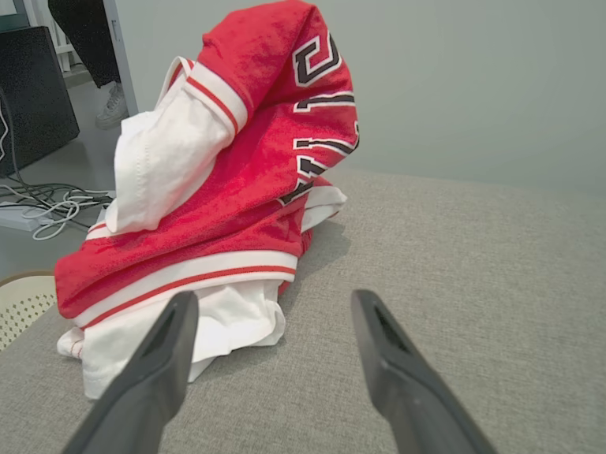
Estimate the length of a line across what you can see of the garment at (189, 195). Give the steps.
Physical size ≈ 12.1 cm
Edge pixels: (115, 160), (304, 250)
Size in the image = √((304 − 115)² + (250 − 160)²) = 209 px
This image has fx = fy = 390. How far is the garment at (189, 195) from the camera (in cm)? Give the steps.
Distance from the camera = focal length × physical size ÷ size in the image = 390 × 12.1 ÷ 209 = 22.6 cm
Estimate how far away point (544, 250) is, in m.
0.288
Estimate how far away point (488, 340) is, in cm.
22.1
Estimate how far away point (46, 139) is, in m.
1.536
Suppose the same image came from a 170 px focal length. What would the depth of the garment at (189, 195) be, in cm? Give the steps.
Distance from the camera = focal length × physical size ÷ size in the image = 170 × 12.1 ÷ 209 = 9.8 cm
